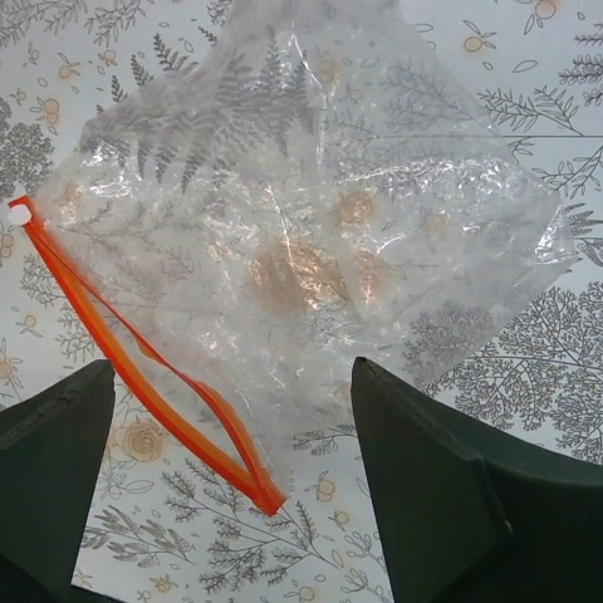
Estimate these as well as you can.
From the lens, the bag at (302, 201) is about 0.290 meters away.
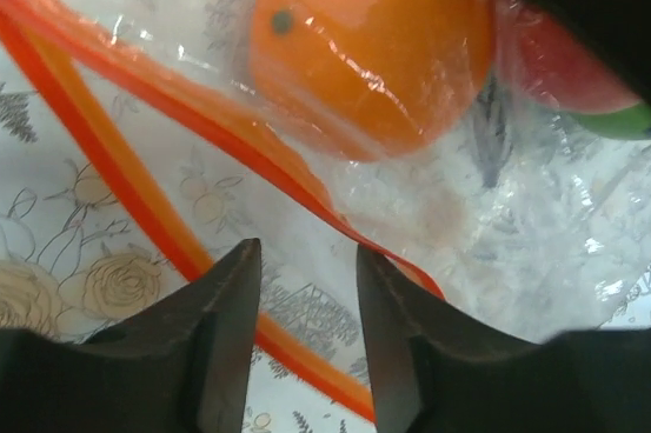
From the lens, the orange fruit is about 0.129 meters away.
